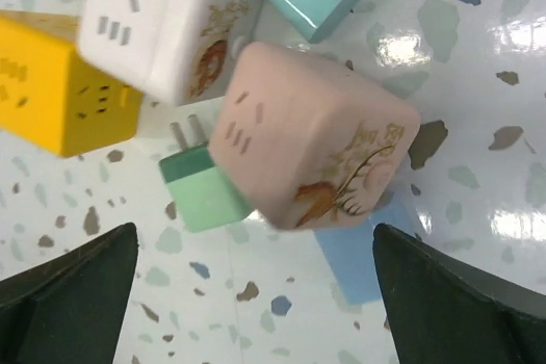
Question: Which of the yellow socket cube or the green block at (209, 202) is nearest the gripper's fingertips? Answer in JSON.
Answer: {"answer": "green block"}

